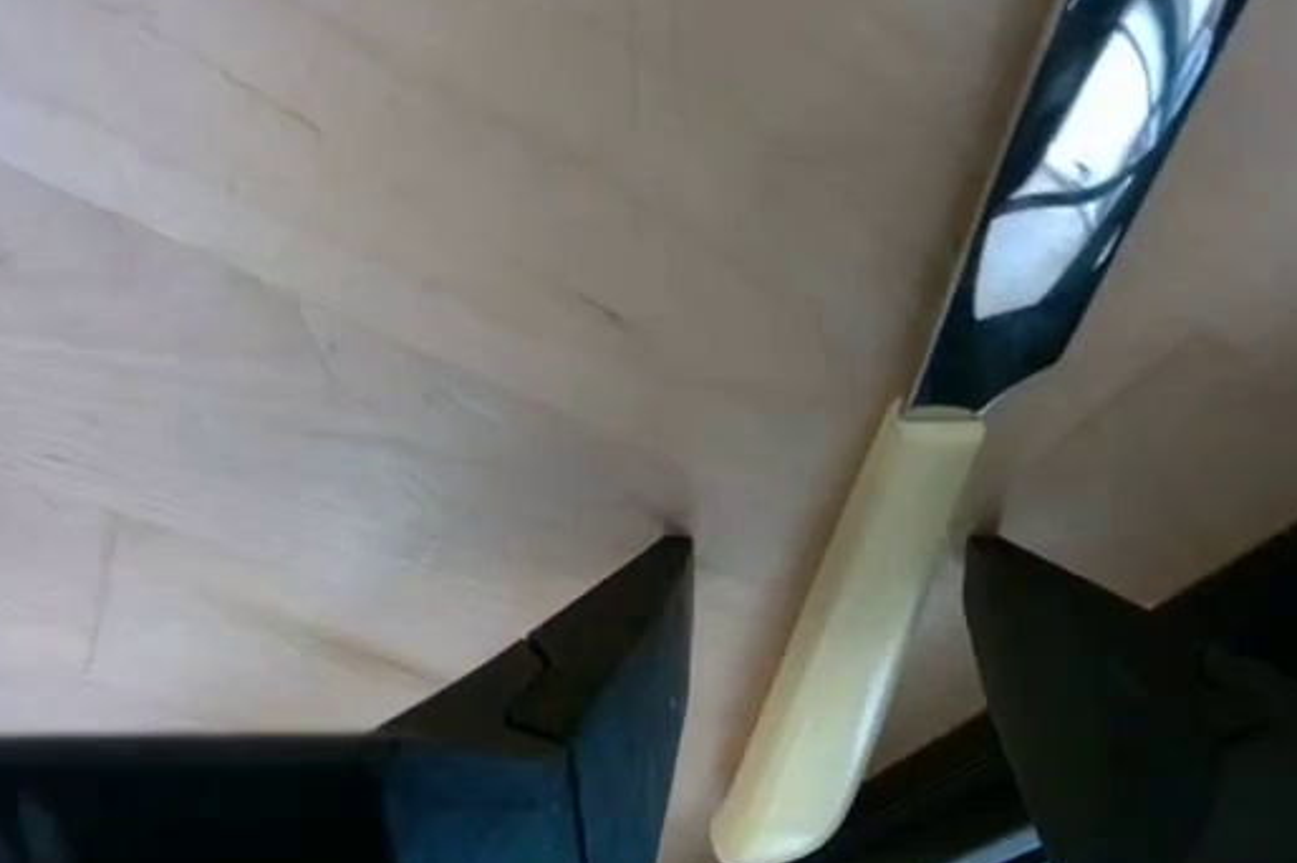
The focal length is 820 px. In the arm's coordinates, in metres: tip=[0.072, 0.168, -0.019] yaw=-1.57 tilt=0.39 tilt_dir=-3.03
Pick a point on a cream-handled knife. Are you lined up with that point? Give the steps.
Cream-handled knife: at (884, 576)
Going straight down, the gripper lands at: (827, 564)
Error right in the picture ≈ 0.006 m
Error up in the picture ≈ 0.004 m
Picture right, in the arm's axes = (cos(yaw), sin(yaw)) = (cos(-1.57), sin(-1.57)) = (0.001, -1.000)
Picture up, in the arm's axes = (-sin(yaw), cos(yaw)) = (1.000, 0.001)
Move = error right · picture right + error up · picture up = 0.006 · (0.001, -1.000) + 0.004 · (1.000, 0.001) = (0.004, -0.006) m
Goal = tip + move = (0.072, 0.168) + (0.004, -0.006) = (0.076, 0.162) m
Length of the move = √(0.004² + (-0.006)²) = 0.007 m
Lined up (within 0.02 m)? 0.007 < 0.02, so yes
